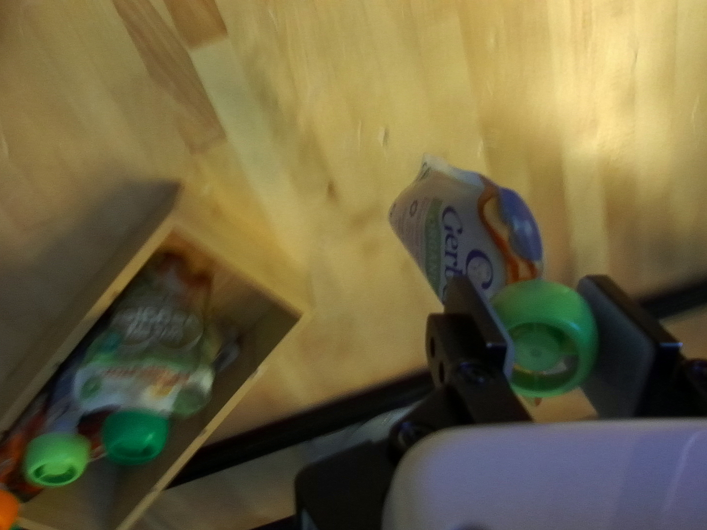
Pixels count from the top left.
> hey which is further back, the pouch located at (463, 227) or the surface at (296, 77)
the surface at (296, 77)
> I'd like to know the distance between the wooden box located at (244, 256) and the pouch located at (463, 227). (Unit: m)
0.197 m
> How far does the wooden box located at (244, 256) lie from the point of view of this shot in m?
0.355 m
> How far is the surface at (313, 52) from me, looking through this camera in m?
0.333 m
> Of the surface at (73, 439) and the surface at (677, 397), which lies nearer to the camera?
the surface at (677, 397)
